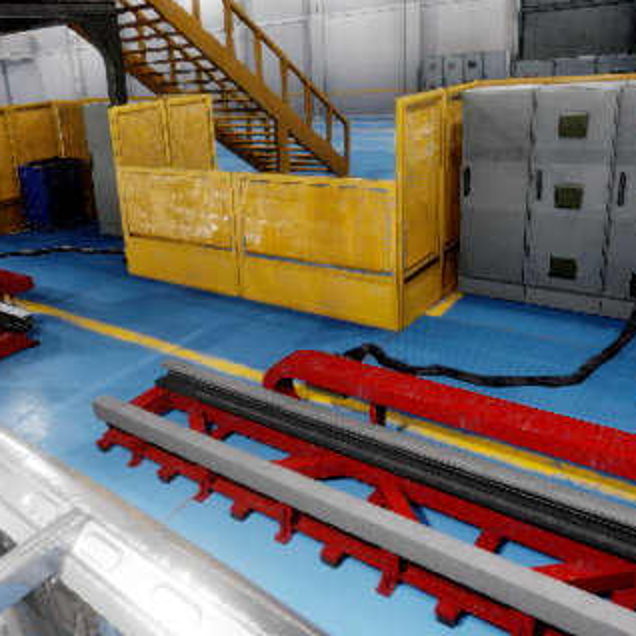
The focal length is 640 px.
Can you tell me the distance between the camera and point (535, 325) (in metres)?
6.68

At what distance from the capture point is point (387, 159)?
1616 centimetres

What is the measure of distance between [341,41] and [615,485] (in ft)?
78.4

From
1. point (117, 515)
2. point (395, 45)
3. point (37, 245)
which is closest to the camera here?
point (117, 515)

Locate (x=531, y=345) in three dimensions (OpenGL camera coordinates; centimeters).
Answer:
(187, -20, -627)

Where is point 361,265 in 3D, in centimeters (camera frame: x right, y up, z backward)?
(39, 57, -657)

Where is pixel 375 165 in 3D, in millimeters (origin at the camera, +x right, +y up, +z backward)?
(1280, 3742, -15462)

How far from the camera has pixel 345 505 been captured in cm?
362

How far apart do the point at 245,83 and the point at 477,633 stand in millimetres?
9242

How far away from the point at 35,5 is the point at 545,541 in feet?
23.8

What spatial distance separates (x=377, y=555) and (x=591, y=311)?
13.7 ft

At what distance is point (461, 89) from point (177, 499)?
198 inches

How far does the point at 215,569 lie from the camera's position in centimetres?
119

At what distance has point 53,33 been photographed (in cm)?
3352

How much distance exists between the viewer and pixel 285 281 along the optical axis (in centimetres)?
716

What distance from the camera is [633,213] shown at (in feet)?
20.7

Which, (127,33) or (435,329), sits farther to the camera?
(127,33)

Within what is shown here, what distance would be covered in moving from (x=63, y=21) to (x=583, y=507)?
8573 millimetres

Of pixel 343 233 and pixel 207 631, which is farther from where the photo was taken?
pixel 343 233

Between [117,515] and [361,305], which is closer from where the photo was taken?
[117,515]

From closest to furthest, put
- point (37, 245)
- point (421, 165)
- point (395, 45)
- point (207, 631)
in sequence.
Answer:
1. point (207, 631)
2. point (421, 165)
3. point (37, 245)
4. point (395, 45)

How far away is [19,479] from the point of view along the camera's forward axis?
1.43 metres

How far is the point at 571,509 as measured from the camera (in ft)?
12.5
